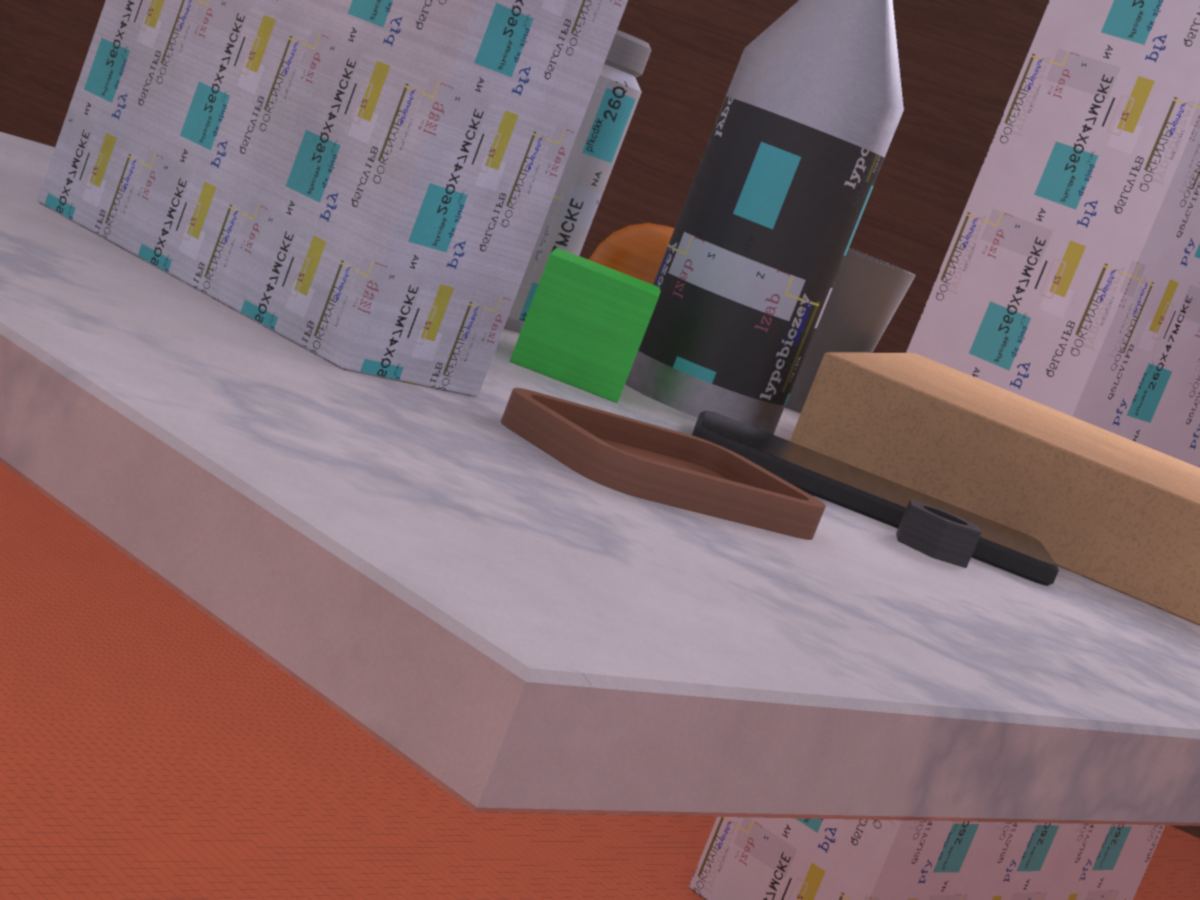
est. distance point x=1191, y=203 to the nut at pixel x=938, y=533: 155.2 cm
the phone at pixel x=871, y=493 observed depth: 79.4 cm
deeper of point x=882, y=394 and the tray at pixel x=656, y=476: Point x=882, y=394
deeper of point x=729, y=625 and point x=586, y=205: Point x=586, y=205
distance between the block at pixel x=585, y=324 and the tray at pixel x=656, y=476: 19.7 cm
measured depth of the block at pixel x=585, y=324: 83.4 cm
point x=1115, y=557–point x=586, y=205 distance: 26.4 cm
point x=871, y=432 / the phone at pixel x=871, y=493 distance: 9.0 cm
